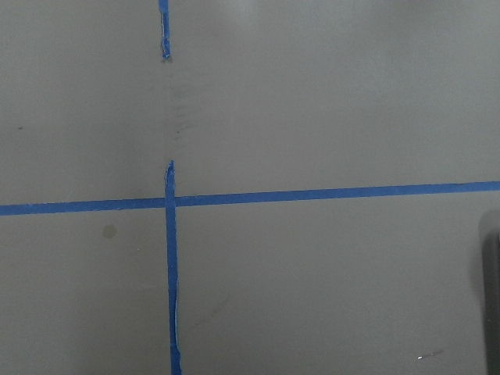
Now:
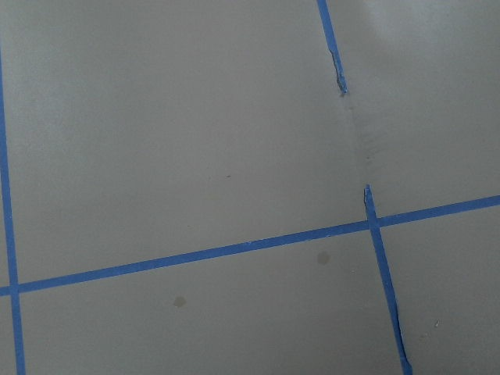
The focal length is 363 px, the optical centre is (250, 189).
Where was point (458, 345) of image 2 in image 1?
[231, 337]
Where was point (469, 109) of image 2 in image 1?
[290, 99]
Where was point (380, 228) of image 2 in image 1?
[176, 208]
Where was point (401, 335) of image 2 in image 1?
[175, 321]
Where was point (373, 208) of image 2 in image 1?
[172, 186]
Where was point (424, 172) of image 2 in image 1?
[232, 156]
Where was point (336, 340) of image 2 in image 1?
[106, 319]
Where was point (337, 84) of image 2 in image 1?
[161, 48]
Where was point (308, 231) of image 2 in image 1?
[98, 201]
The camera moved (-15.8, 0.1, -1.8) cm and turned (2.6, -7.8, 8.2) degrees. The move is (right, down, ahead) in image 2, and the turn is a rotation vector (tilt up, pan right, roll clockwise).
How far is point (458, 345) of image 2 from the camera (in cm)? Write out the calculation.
Match in image 1: (231, 337)
Lens distortion: small
Without the rotation = (231, 337) rotated by (-2.6, 7.8, -8.2) degrees = (304, 355)
Parallax in x = 304 - 458 = -154 px
Pixels from centre = 304 - 250 = 54 px
Depth = (focal length · move right - pixels from centre · move ahead) / parallax = (363 · (-15.8) - 54 · (-1.8)) / (-154) = (-5735.4 - (-97.2)) / (-154) = -5638.2 / (-154) = 36.6 cm
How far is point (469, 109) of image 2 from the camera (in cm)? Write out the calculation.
Match in image 1: (290, 99)
Lens distortion: small
Without the rotation = (290, 99) rotated by (-2.6, 7.8, -8.2) degrees = (328, 106)
Parallax in x = 328 - 469 = -141 px
Pixels from centre = 328 - 250 = 78 px
Depth = (focal length · move right - pixels from centre · move ahead) / parallax = (363 · (-15.8) - 78 · (-1.8)) / (-141) = (-5735.4 - (-140.4)) / (-141) = -5595 / (-141) = 39.7 cm
